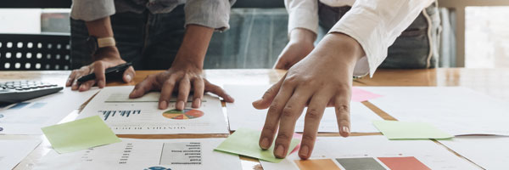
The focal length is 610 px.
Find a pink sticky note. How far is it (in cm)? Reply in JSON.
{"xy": [362, 95], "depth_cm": 110.9}
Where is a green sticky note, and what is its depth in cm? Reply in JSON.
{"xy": [250, 145], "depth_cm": 79.9}
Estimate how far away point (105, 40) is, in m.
1.330
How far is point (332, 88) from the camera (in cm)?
81.6
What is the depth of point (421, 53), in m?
1.430
